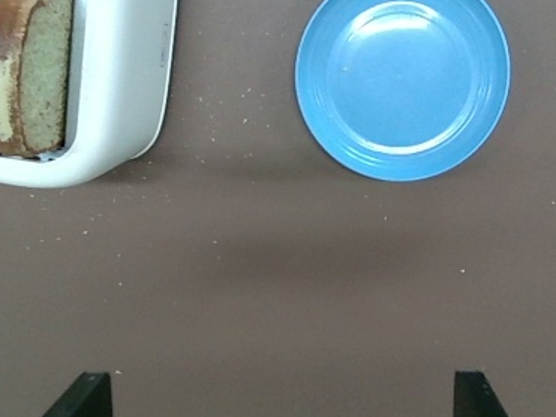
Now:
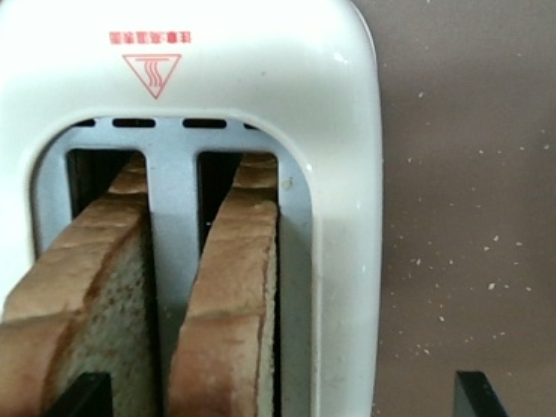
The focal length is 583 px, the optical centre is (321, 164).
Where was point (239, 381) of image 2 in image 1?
[23, 8]
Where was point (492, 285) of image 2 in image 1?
[245, 120]
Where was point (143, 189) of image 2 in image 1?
out of view
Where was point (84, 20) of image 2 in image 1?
out of view
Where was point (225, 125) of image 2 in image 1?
out of view
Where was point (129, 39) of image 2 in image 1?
out of view
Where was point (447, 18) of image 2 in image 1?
out of view
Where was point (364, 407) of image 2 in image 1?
[109, 99]
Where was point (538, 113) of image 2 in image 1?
[278, 13]
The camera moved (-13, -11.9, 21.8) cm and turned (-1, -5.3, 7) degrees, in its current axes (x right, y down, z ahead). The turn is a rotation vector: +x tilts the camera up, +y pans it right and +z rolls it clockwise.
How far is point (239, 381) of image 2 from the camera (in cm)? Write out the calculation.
Same point in image 1: (23, 8)
Lens distortion: small
With the camera's turn undone = (23, 8) rotated by (1, 5.3, -7) degrees = (71, 37)
Disparity in y = 37 - 381 = -344 px
Pixels from centre = 37 - 164 = -127 px
Depth = (focal length · move down - pixels from centre · move ahead) / disparity = (583 · (-11.9) - (-127) · 21.8) / (-344) = (-6937.7 - (-2768.6)) / (-344) = -4169.1 / (-344) = 12.1 cm
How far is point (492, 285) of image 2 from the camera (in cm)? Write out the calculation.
Same point in image 1: (245, 120)
Lens distortion: small
With the camera's turn undone = (245, 120) rotated by (1, 5.3, -7) degrees = (294, 116)
Disparity in x = 294 - 492 = -198 px
Pixels from centre = 294 - 321 = -27 px
Depth = (focal length · move right - pixels from centre · move ahead) / disparity = (583 · (-13) - (-27) · 21.8) / (-198) = (-7579 - (-588.6)) / (-198) = -6990.4 / (-198) = 35.3 cm
